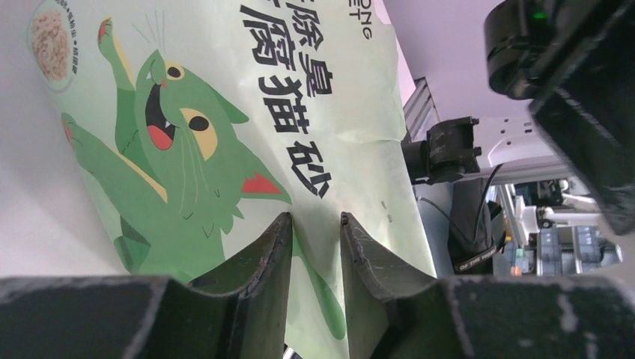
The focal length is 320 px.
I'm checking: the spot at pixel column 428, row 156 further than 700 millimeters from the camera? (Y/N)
N.
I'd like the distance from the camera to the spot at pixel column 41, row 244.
~20.1 centimeters.
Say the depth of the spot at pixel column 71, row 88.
~16.8 centimeters.
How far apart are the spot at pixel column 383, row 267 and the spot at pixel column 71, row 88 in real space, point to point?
~18.5 centimeters.
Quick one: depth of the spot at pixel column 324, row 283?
~13.5 centimeters.
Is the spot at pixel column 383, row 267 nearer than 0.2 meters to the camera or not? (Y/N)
Y.
